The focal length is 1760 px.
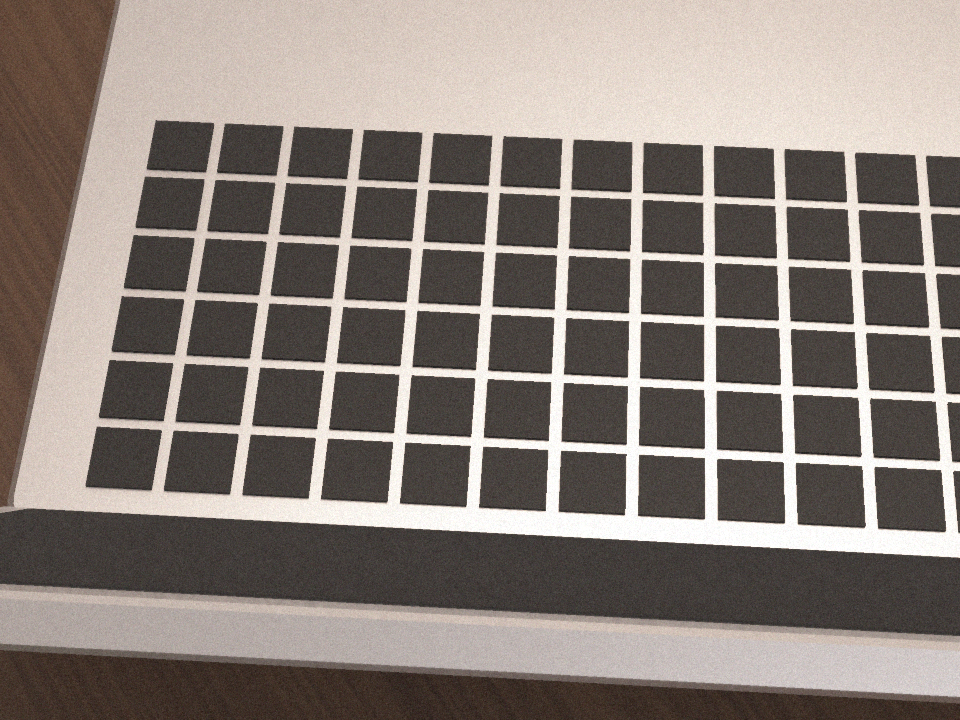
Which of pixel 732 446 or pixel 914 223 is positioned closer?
pixel 732 446

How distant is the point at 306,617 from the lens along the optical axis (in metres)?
0.234

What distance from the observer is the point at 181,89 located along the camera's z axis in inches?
19.13

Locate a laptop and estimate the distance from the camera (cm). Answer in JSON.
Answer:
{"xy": [508, 346], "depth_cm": 44.3}

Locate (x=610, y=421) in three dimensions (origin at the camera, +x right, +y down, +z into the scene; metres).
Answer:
(0.032, 0.015, 0.432)

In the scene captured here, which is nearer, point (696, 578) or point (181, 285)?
point (696, 578)

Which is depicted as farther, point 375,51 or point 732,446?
point 375,51

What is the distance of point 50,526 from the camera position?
35.5 centimetres

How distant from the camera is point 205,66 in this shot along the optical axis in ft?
1.608

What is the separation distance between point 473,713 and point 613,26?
0.202m

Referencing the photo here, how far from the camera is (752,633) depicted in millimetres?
233

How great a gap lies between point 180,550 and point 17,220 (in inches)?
7.69

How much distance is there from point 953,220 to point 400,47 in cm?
15.9

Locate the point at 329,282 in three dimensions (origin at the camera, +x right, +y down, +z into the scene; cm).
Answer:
(-3.9, -2.0, 45.2)

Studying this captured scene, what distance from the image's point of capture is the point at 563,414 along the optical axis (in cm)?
43.3

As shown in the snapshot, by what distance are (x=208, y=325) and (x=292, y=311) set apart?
0.021 meters

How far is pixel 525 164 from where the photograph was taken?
0.471 metres

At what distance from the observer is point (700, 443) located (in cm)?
42.8
